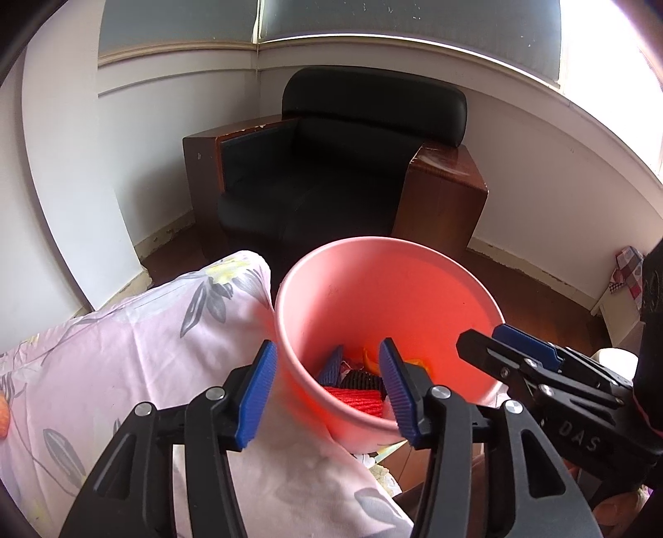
Q1. Depth of the surface at 157,317 from the viewer?
A1. 0.221 m

Q2. Can you tell how far the surface at 195,170 is from the camera?
A2. 0.713 m

Q3. Could you work out the distance between the surface at 280,82 and the surface at 195,170?
A3. 0.877 m

